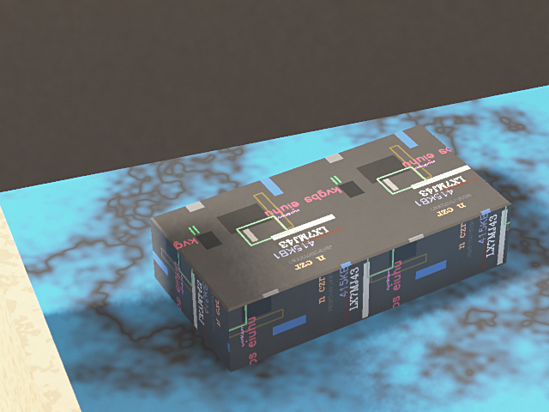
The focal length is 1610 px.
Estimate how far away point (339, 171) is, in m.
0.68
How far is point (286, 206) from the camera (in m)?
0.66
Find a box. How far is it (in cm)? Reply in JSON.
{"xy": [328, 244], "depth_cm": 64.3}
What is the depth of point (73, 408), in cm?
44.8
